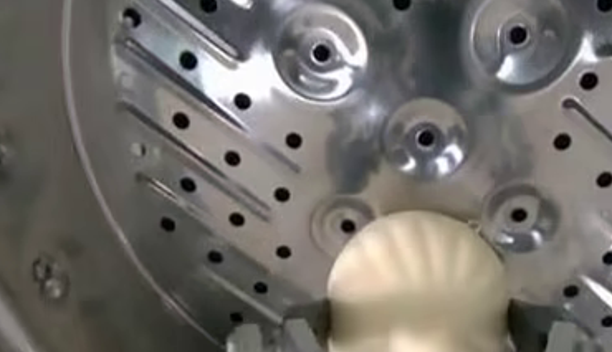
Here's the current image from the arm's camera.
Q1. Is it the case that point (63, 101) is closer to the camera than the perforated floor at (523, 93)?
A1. no

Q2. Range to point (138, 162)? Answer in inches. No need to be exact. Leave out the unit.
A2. 9

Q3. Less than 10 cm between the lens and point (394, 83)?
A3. no

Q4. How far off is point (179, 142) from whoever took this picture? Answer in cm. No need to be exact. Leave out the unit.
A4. 23

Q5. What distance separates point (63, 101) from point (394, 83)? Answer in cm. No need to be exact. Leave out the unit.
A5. 13

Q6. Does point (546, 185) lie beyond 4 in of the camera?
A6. yes

